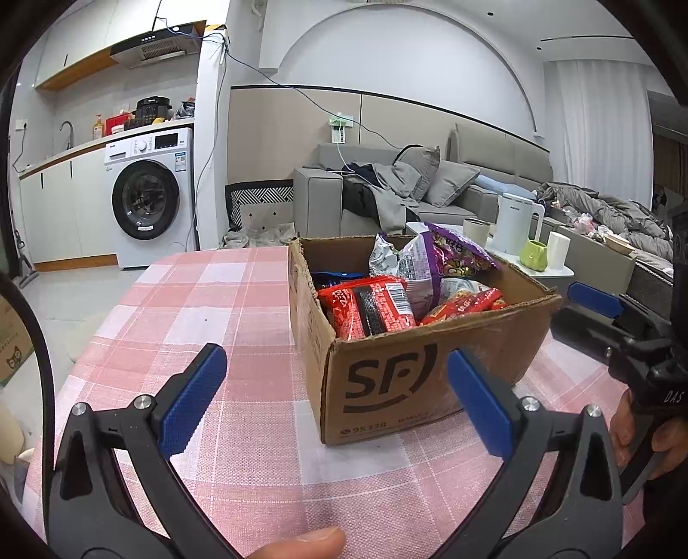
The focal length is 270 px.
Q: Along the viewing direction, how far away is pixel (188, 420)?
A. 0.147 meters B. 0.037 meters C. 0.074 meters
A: C
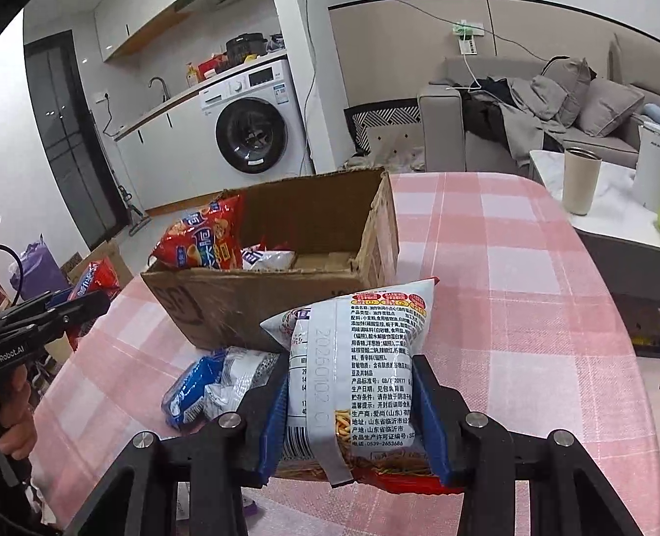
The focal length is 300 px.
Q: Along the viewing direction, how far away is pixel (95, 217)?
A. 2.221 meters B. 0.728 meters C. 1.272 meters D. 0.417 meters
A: A
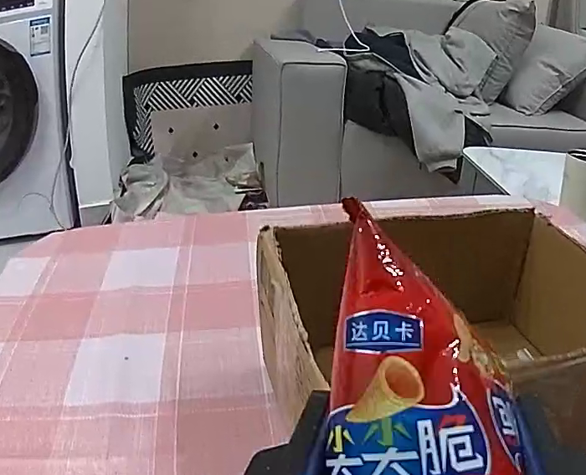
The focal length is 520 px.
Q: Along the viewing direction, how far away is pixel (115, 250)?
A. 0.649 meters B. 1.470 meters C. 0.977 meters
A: A
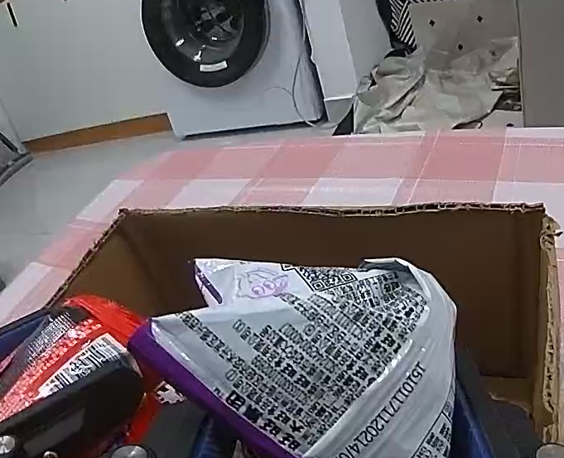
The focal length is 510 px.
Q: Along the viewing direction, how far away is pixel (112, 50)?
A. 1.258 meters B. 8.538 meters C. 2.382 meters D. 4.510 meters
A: C
